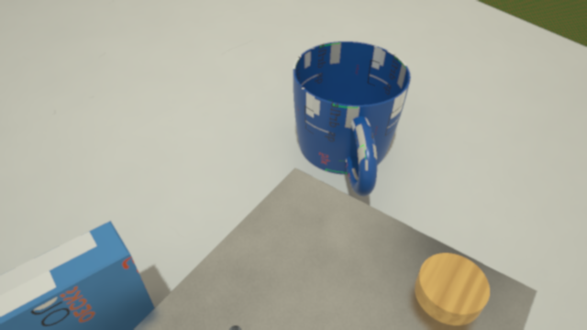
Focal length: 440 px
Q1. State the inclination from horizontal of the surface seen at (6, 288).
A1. 0 deg

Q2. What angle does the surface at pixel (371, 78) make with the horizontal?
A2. 86 deg

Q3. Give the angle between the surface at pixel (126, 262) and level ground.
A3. 90 deg

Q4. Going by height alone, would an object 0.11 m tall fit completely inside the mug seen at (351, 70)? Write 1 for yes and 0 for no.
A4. 0

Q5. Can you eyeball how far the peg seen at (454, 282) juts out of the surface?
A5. 0.01 m

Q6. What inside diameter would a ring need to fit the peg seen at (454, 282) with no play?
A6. 0.03 m

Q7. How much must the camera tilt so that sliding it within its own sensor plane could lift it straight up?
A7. 45 deg

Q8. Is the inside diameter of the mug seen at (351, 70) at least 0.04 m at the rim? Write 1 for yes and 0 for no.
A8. 1

